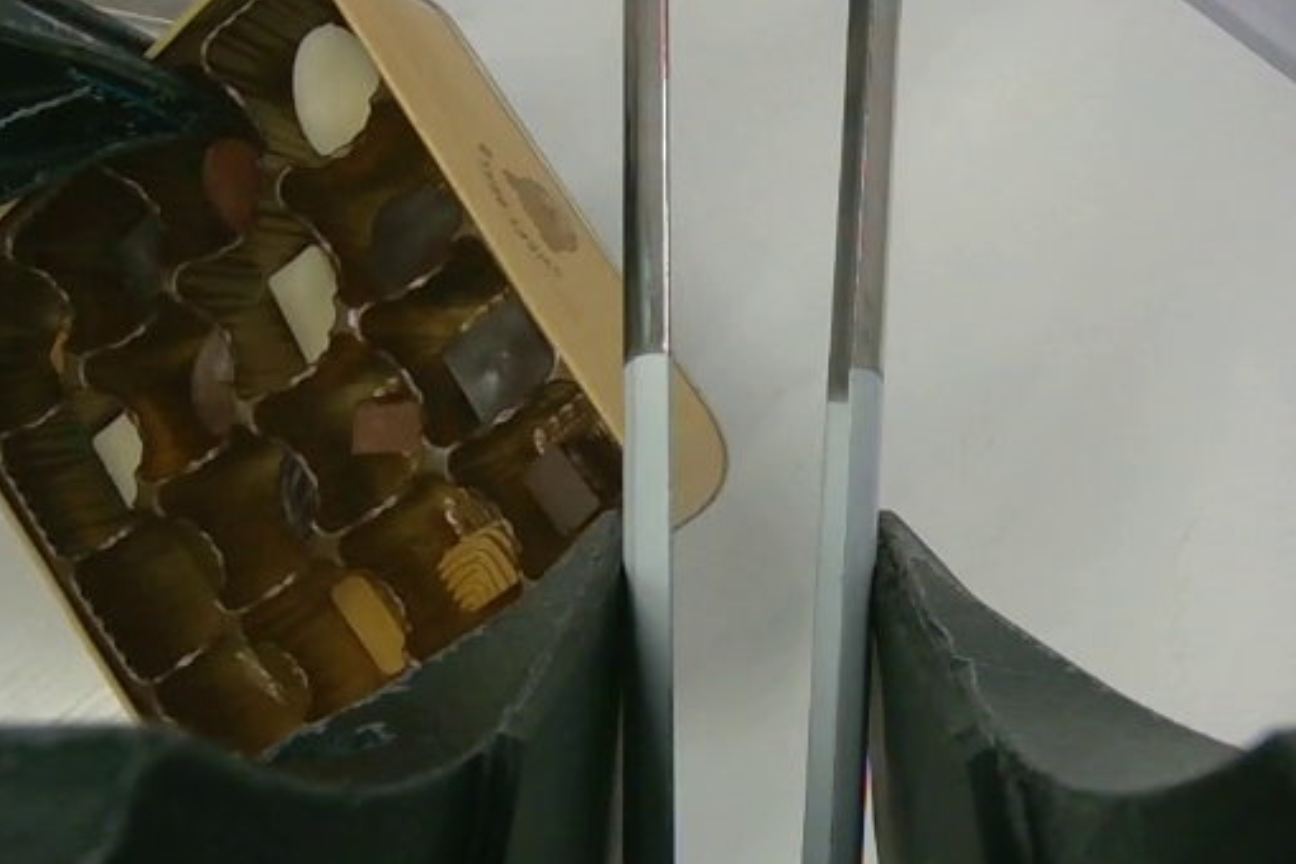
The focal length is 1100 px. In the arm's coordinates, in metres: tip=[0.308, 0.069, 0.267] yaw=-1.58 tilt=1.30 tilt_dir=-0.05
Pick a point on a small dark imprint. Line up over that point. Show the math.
Small dark imprint: at (524, 204)
Where the gripper would land: (637, 748)
Gap right in the image: about -0.044 m
Gap up in the image: about 0.120 m
Image right, in the arm's axes = (cos(yaw), sin(yaw)) = (cos(-1.58), sin(-1.58)) = (-0.009, -1.000)
Image up, in the arm's axes = (-sin(yaw), cos(yaw)) = (1.000, -0.009)
Move = gap right * image right + gap up * image up = -0.044 * (-0.009, -1.000) + 0.120 * (1.000, -0.009) = (0.120, 0.043) m
Goal = tip + move = (0.308, 0.069) + (0.120, 0.043) = (0.428, 0.112) m
Distance to move = sqrt(0.120^2 + 0.043^2) = 0.127 m
Lined up to begin with (within 0.02 m)? 0.127 >= 0.02, so no
